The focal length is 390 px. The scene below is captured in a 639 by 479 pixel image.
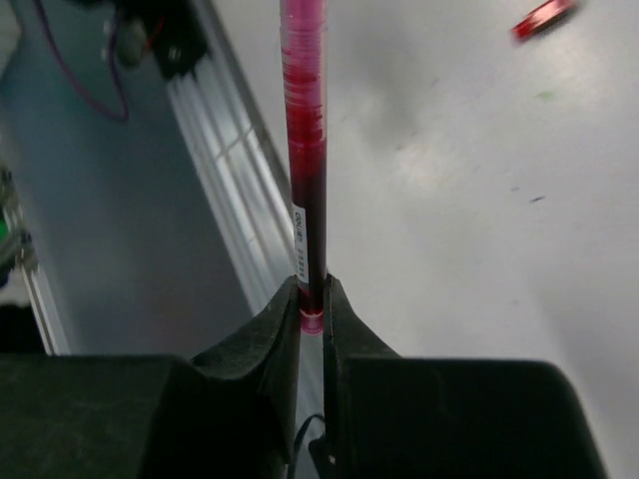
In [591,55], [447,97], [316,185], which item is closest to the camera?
[316,185]

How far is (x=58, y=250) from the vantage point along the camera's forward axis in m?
0.627

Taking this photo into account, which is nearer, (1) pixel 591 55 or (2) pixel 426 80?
(1) pixel 591 55

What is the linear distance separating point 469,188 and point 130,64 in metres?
0.431

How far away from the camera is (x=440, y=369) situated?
0.108 feet

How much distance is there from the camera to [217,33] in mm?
408

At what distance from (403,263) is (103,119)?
1.499 feet

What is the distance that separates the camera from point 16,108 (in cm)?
65.5

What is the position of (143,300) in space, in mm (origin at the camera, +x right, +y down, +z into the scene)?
(-244, 84, 518)

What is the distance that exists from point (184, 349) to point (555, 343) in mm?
403

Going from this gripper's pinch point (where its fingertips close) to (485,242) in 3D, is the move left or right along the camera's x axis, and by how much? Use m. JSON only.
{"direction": "right", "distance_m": 0.123}

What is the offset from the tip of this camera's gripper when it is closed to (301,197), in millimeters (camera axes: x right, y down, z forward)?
(-2, -29, -46)

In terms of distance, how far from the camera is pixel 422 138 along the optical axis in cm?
30.8

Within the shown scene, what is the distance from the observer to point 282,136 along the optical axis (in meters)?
0.380

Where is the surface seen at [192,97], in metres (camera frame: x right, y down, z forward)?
(-0.150, -0.156, 0.434)

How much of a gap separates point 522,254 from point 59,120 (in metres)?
0.653

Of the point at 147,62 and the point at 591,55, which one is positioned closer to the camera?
the point at 591,55

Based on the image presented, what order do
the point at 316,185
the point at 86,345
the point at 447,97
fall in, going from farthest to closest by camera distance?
the point at 86,345 > the point at 447,97 > the point at 316,185

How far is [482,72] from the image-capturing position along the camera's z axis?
0.281m

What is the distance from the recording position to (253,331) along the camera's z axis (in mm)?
92

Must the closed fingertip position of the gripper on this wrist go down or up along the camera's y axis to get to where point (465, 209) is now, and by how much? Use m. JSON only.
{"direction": "up", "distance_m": 0.040}

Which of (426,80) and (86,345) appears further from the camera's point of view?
(86,345)

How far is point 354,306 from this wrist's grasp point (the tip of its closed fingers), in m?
0.212

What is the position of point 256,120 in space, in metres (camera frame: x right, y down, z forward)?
(-0.071, -0.117, 0.393)

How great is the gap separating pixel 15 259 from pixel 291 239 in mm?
592

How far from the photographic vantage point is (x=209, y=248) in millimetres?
443

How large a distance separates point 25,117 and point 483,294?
0.749 metres
